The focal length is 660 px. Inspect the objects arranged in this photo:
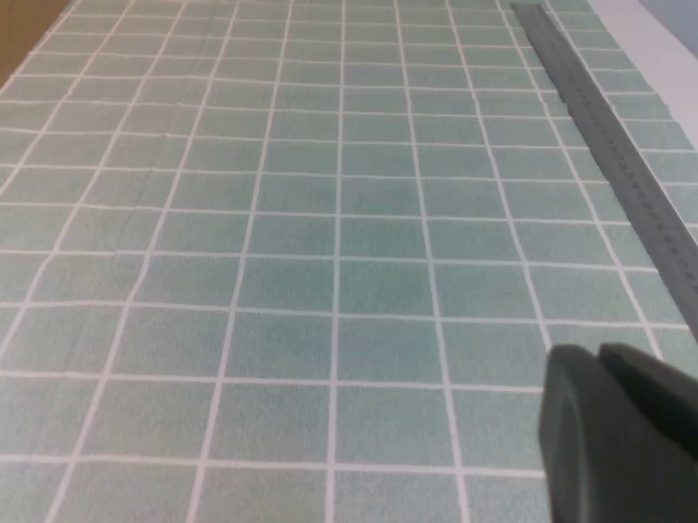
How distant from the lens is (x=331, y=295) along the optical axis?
0.322 m

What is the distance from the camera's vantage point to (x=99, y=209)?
1.212 feet

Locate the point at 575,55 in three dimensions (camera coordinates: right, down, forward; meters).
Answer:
(0.194, -0.177, 0.548)

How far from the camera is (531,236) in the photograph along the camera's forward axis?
362mm

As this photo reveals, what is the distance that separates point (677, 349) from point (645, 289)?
0.040 metres

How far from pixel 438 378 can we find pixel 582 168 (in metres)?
0.204

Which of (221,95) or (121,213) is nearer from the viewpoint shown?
(121,213)

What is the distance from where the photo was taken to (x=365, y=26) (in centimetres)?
58.4

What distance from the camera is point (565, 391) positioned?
9.3 centimetres

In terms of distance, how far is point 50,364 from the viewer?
0.285 m

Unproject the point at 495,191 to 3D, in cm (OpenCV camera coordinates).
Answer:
(9.3, -4.7, 39.4)

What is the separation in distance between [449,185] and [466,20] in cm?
27.2

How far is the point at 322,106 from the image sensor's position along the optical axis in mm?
470

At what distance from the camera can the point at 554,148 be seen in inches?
17.03

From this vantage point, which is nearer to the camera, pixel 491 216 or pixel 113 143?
pixel 491 216

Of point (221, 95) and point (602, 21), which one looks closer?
point (221, 95)

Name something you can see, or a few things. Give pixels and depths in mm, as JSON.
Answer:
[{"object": "long grey metal ruler", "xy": [611, 142], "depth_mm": 441}]

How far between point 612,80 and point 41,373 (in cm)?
45.1
